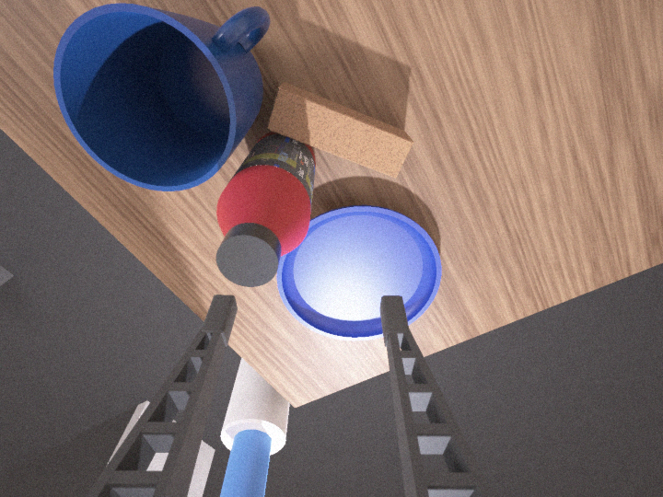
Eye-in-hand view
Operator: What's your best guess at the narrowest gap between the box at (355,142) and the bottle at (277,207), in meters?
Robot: 0.004
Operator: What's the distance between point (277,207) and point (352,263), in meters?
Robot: 0.179
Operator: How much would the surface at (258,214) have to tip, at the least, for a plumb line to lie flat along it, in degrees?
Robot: 25
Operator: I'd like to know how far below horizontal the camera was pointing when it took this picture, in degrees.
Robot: 59
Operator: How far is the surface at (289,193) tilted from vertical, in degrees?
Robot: 25
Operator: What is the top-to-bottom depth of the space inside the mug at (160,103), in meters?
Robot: 0.109
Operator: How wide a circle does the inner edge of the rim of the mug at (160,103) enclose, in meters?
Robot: 0.083
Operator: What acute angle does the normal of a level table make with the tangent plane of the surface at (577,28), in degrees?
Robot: 90
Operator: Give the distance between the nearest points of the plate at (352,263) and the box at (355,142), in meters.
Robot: 0.035
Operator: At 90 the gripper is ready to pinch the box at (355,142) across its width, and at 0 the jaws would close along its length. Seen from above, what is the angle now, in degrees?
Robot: 21
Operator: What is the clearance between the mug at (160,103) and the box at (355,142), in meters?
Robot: 0.010
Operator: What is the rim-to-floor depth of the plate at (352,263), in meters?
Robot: 0.014
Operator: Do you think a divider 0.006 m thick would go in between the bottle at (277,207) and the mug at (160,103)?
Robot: Yes
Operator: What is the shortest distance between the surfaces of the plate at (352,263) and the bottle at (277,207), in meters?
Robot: 0.025
